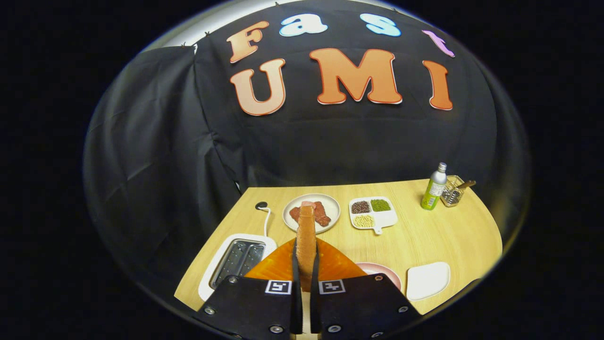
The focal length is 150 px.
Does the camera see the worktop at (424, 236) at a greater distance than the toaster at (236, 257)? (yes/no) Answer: Yes.
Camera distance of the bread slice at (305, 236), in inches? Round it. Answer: 4 in.
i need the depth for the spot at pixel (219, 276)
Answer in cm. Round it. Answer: 19 cm.
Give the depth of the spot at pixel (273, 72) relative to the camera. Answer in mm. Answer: 551 mm.
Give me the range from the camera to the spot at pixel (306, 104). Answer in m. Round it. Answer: 0.62 m.
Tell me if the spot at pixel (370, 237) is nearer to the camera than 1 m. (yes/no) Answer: Yes.
